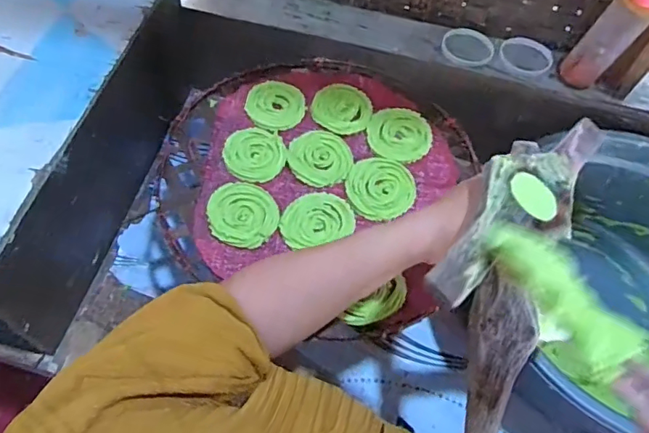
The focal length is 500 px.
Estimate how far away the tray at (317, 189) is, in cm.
61.3
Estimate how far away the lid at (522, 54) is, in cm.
88.9
